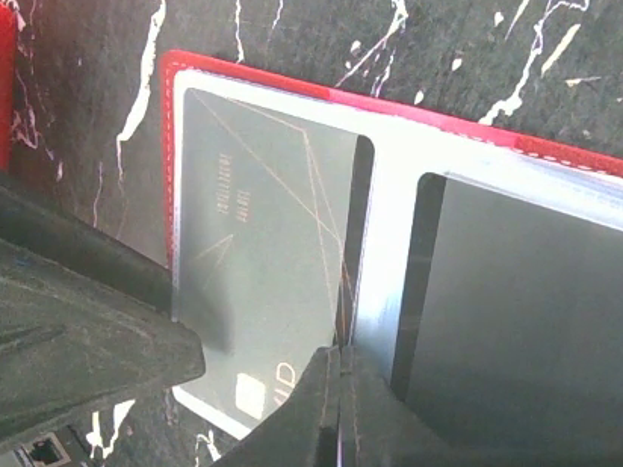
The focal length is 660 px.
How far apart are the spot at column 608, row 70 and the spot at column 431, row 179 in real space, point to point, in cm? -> 3.5 cm
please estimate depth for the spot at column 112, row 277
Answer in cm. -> 17.3 cm
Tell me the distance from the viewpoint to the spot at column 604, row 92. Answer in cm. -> 10.5 cm
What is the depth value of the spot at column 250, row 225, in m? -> 0.157 m
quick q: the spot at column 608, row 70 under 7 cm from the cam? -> No
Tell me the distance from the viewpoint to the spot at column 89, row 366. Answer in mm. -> 154 mm
